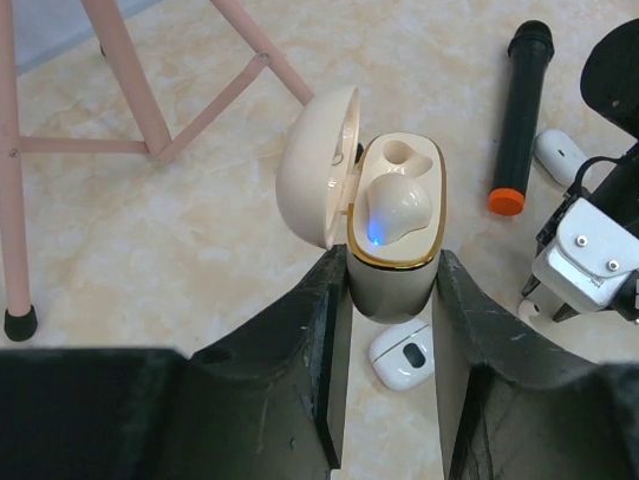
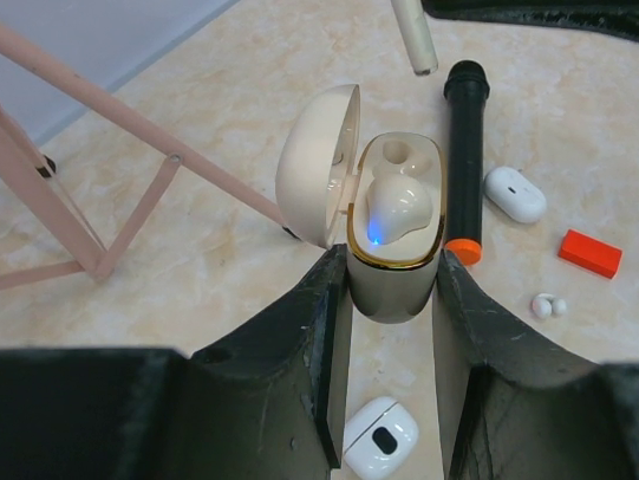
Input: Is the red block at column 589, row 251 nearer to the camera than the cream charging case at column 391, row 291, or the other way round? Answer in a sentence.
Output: Of the cream charging case at column 391, row 291 and the red block at column 589, row 251, the camera is closer to the cream charging case.
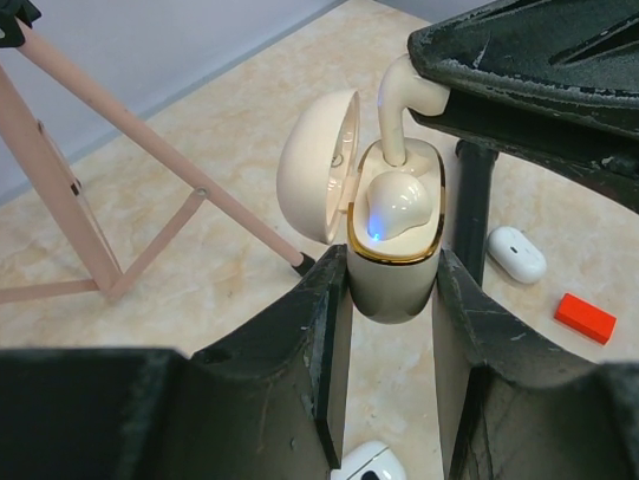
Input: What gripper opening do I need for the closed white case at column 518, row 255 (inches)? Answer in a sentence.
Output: The span of the closed white case at column 518, row 255 from edge to edge is 1.5 in.
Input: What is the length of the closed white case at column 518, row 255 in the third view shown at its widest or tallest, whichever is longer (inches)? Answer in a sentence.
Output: The actual length of the closed white case at column 518, row 255 in the third view shown is close to 2.6 in.
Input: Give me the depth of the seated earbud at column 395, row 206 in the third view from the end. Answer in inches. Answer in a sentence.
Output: The seated earbud at column 395, row 206 in the third view from the end has a depth from the camera of 4.4 in.
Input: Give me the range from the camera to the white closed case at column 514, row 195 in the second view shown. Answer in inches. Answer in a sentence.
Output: The white closed case at column 514, row 195 in the second view shown is at a depth of 18.9 in.
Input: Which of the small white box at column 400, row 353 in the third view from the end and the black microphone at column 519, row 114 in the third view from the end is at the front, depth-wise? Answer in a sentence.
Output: Looking at the small white box at column 400, row 353 in the third view from the end and the black microphone at column 519, row 114 in the third view from the end, what sits nearer the lens is the small white box.
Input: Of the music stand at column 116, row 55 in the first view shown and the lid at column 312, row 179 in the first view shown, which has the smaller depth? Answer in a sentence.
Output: Looking at the music stand at column 116, row 55 in the first view shown and the lid at column 312, row 179 in the first view shown, what sits nearer the lens is the lid.
